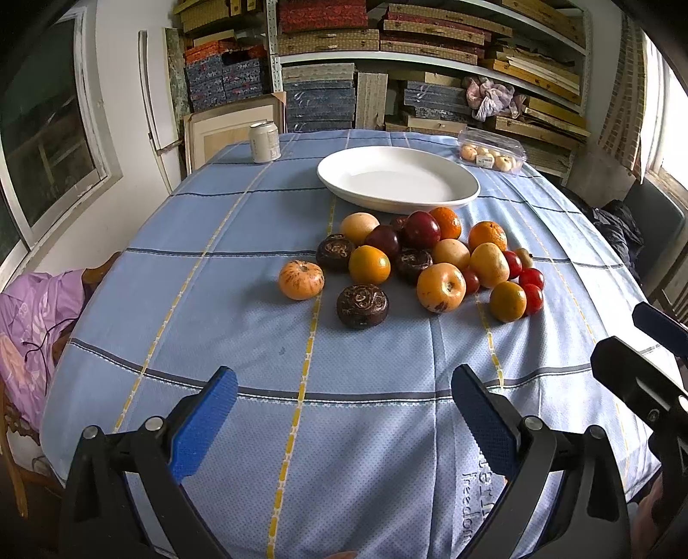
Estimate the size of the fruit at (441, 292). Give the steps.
Actual size ≈ 4.1 cm
Endpoints: (436, 264), (445, 312)
Size in the image = √((445 − 436)² + (312 − 264)²) = 49 px
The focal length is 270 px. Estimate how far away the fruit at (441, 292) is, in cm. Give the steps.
Depth = focal length × actual size / size in the image = 270 × 4.1 / 49 = 22.6 cm
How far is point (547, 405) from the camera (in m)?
0.15
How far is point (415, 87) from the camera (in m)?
1.06
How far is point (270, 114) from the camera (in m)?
1.13
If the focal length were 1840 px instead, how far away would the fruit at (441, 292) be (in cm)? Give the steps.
Depth = focal length × actual size / size in the image = 1840 × 4.1 / 49 = 154.0 cm
